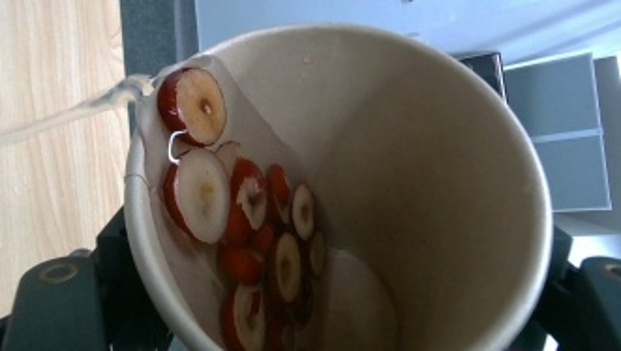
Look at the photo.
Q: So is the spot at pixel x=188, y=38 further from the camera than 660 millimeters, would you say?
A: yep
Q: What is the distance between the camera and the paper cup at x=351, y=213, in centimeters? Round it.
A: ~14 centimeters
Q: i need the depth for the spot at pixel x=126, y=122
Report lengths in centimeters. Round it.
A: ~47 centimeters
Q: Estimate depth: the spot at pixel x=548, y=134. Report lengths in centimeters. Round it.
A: ~180 centimeters
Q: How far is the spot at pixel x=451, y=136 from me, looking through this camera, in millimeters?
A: ~95 millimeters
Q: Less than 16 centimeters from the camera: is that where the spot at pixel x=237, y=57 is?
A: yep
